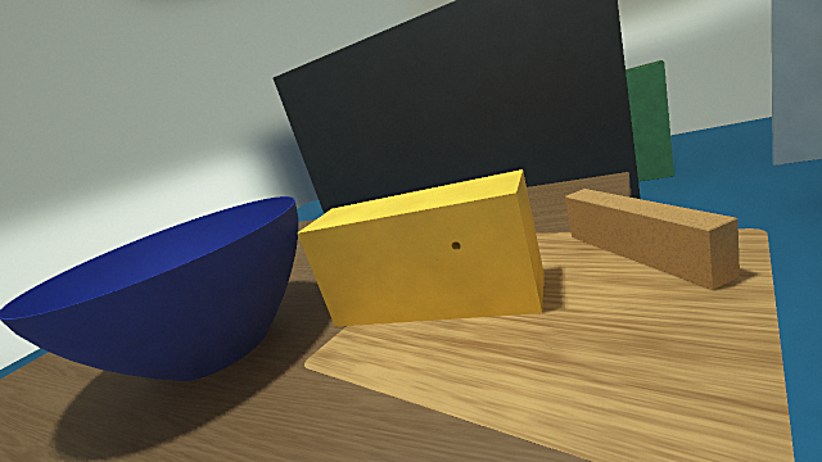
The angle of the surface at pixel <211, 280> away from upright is 19 deg.
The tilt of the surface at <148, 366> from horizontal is 53 deg.
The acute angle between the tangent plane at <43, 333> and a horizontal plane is 76 deg.
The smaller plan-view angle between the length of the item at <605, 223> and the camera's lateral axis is 74 deg.
